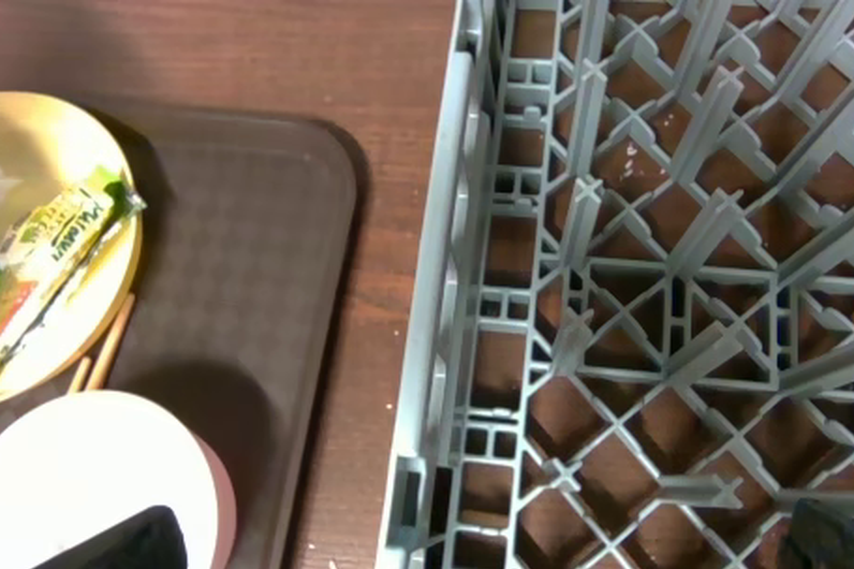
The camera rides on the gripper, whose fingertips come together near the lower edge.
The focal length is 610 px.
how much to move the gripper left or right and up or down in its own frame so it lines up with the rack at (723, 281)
12.3 centimeters right, 3.0 centimeters down.

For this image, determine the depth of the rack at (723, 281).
30.1 centimeters.

